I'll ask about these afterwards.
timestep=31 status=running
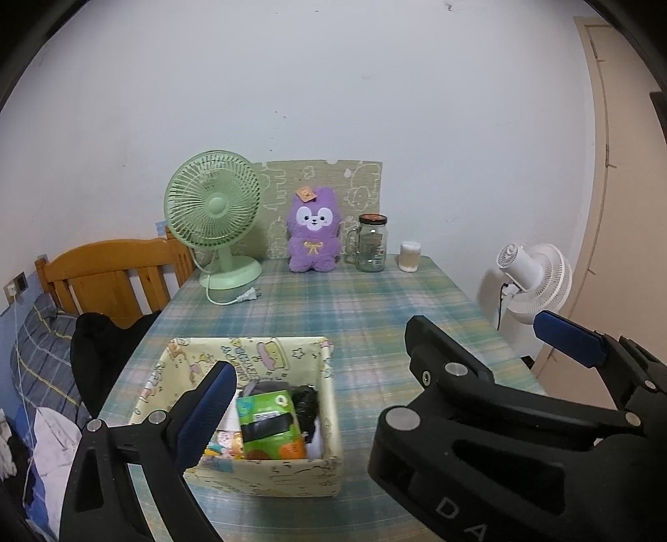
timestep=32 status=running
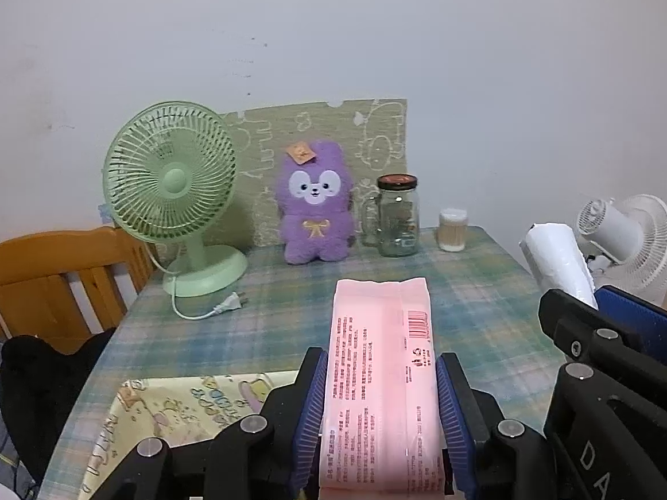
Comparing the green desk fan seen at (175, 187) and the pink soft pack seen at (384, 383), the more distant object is the green desk fan.
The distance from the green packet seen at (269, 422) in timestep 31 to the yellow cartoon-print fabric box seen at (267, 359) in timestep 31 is 0.090m.
